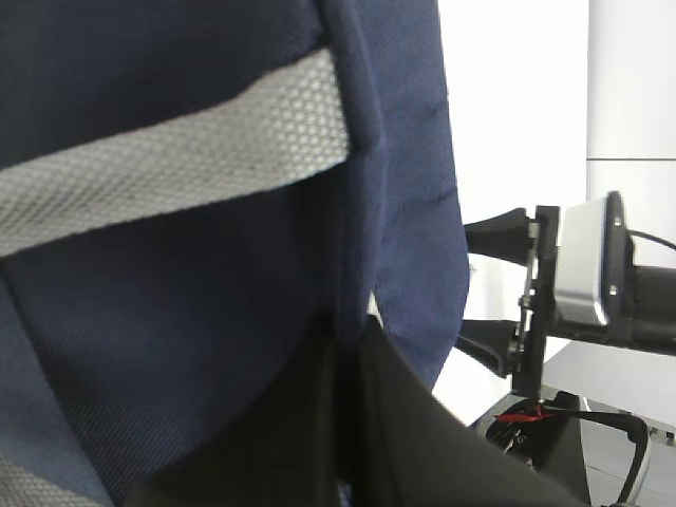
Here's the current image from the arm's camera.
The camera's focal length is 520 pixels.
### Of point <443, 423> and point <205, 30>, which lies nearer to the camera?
point <443, 423>

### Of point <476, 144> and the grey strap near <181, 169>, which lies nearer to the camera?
the grey strap near <181, 169>

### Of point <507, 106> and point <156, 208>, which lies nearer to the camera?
point <156, 208>

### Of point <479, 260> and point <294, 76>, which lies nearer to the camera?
point <294, 76>

